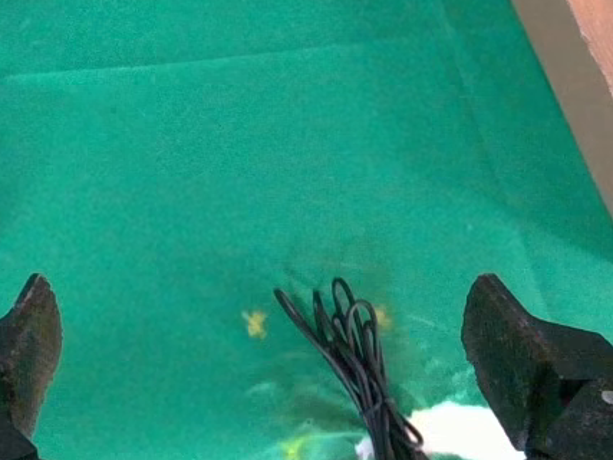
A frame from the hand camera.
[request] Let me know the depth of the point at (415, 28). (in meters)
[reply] 0.440m
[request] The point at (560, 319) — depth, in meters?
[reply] 0.369m
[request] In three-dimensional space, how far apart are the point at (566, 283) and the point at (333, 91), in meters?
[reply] 0.179m
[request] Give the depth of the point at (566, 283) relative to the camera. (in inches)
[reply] 14.9in
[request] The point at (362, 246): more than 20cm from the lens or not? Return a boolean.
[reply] true
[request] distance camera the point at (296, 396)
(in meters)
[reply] 0.326m
